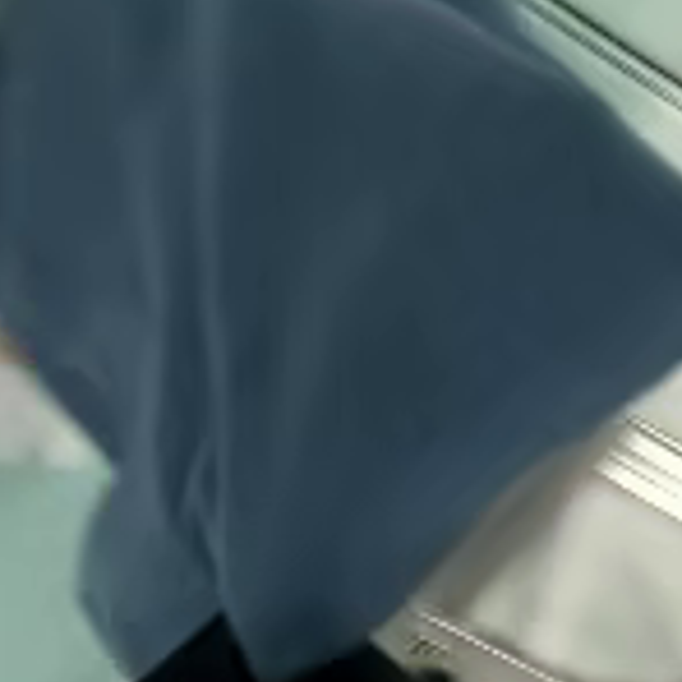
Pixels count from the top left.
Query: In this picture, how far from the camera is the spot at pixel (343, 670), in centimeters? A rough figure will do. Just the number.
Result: 15
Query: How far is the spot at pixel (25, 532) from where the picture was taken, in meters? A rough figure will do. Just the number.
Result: 0.44
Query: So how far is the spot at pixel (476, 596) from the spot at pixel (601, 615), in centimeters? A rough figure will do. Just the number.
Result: 5
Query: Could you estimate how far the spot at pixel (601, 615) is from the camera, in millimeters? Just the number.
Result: 442
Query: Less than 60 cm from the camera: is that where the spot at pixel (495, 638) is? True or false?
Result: true
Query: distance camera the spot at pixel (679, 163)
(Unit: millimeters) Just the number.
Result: 382
